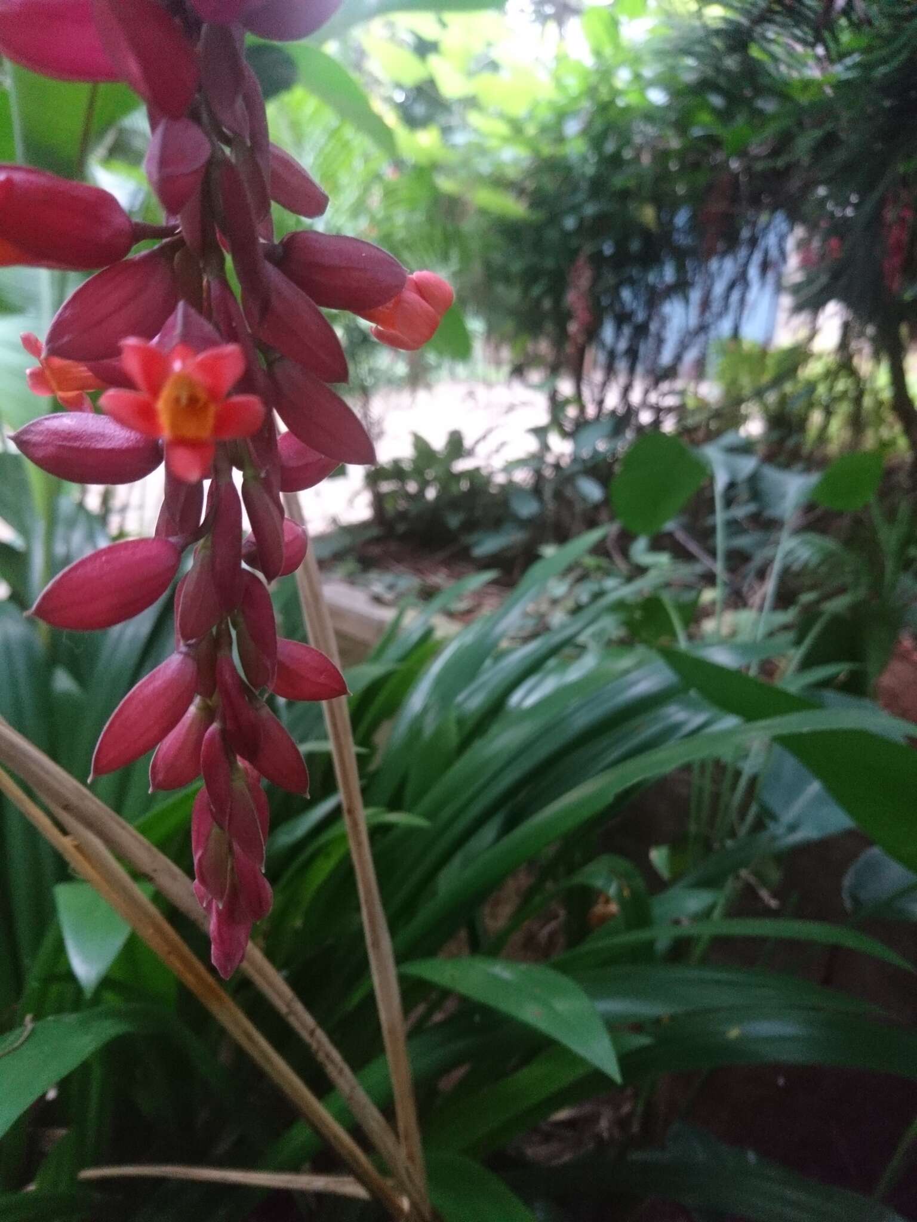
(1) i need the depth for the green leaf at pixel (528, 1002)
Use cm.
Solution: approximately 47.0 cm
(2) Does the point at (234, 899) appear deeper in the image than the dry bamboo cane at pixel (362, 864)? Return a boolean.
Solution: false
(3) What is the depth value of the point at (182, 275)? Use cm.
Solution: approximately 23.3 cm
